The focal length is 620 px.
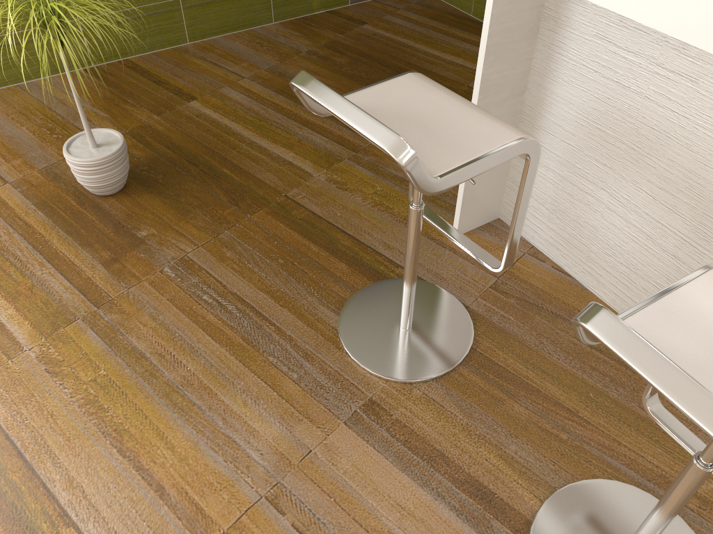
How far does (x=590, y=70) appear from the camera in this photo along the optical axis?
1.73 m

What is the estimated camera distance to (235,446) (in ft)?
5.35

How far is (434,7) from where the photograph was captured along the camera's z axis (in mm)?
3787

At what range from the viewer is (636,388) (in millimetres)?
1771

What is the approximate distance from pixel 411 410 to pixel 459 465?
0.20 m

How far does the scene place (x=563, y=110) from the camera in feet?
6.11

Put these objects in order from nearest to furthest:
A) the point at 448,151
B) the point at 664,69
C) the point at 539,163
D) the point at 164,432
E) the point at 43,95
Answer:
the point at 448,151, the point at 664,69, the point at 164,432, the point at 539,163, the point at 43,95

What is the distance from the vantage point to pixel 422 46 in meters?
3.39

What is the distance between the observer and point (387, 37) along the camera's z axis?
3.47 meters

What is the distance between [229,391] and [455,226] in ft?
3.26

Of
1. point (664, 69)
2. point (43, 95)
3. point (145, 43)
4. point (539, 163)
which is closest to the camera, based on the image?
point (664, 69)

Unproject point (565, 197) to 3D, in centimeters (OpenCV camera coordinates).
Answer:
(67, -23, 199)

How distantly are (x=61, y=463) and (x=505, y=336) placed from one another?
1.30 meters

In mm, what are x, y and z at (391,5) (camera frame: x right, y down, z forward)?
(217, -1618, 3810)

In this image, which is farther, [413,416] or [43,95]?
[43,95]

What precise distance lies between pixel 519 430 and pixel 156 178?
170 cm

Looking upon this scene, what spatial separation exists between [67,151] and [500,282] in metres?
1.63

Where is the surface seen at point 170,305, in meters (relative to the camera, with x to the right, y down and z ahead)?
(-0.60, 0.12, 1.99)

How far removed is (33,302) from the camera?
200cm

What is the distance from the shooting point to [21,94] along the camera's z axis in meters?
2.98

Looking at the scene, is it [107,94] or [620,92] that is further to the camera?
[107,94]

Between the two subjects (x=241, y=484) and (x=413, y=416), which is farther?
(x=413, y=416)

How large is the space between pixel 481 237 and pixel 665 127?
777mm
